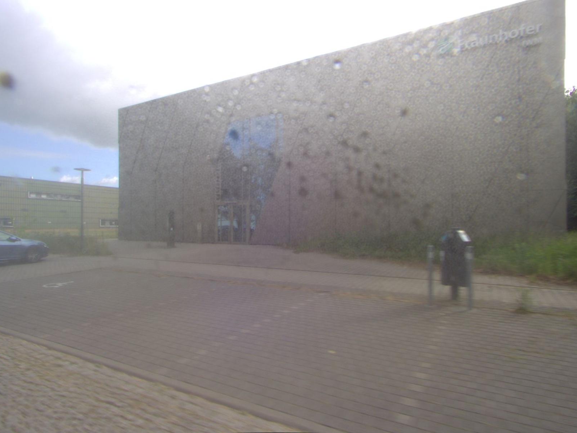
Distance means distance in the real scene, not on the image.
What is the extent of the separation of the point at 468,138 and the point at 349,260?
775cm

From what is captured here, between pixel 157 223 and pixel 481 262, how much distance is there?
68.8 feet

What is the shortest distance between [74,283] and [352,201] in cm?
1294

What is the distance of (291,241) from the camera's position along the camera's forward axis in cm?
1856

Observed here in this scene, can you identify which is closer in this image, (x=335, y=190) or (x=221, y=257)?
(x=221, y=257)

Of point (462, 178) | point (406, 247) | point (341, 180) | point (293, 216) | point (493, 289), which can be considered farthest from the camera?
point (293, 216)

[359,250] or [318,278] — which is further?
[359,250]

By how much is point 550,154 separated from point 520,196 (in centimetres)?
182

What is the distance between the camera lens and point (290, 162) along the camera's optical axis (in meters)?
20.0

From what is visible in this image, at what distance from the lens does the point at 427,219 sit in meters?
16.5

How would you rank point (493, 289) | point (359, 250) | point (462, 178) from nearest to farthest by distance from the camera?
point (493, 289) → point (359, 250) → point (462, 178)

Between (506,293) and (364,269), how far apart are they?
405 cm

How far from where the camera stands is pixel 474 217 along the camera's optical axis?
15587 mm

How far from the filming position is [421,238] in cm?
1354

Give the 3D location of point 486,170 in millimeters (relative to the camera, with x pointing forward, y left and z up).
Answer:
(15441, -8379, 1853)

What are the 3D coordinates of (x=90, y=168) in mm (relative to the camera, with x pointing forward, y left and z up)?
(17927, 10255, 2372)

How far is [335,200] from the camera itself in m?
18.6

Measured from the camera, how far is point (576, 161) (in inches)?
1635

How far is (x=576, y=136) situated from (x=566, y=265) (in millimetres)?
38699

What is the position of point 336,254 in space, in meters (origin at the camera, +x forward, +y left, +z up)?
(15.09, -2.02, -1.58)

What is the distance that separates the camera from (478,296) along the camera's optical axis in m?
7.47

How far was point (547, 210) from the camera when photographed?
47.3ft

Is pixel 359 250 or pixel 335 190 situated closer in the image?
pixel 359 250
